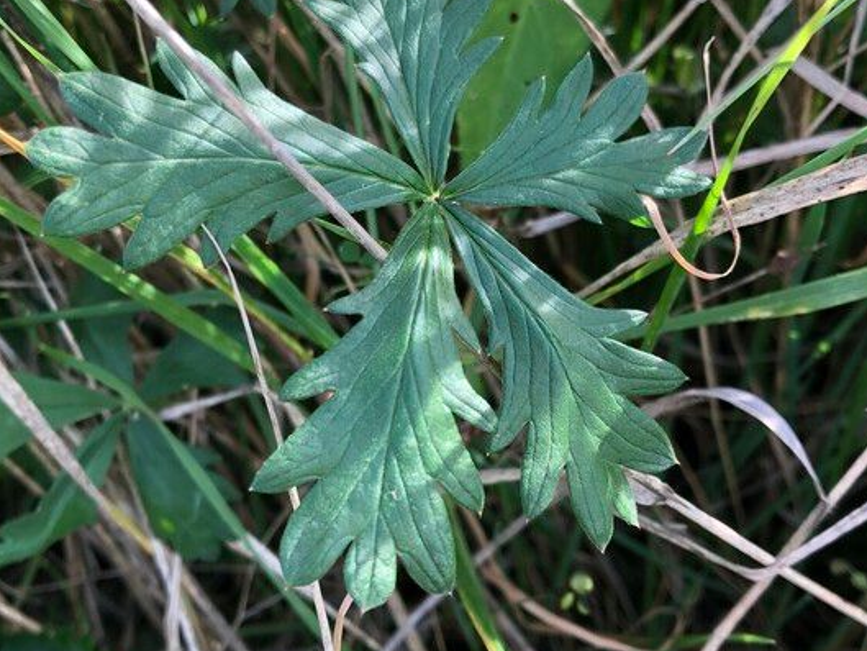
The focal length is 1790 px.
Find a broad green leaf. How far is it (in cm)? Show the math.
Position in the image: (385, 430)
Endpoints: (356, 600), (428, 204)
Apparent size = √((428 - 356)² + (600 - 204)²) = 402 px
Physical size ≈ 4.5 cm
Distance = focal length × physical size / apparent size = 1790 × 4.5 / 402 = 20.0 cm
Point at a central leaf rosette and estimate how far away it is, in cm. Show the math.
Position in the image: (413, 287)
Endpoints: (241, 61), (600, 543)
Apparent size = √((600 - 241)² + (543 - 61)²) = 601 px
Physical size ≈ 6.9 cm
Distance = focal length × physical size / apparent size = 1790 × 6.9 / 601 = 20.6 cm
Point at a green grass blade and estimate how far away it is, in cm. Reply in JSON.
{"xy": [738, 143], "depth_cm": 20.9}
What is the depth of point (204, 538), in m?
0.26
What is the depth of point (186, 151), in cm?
20.5
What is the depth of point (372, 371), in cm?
20.1
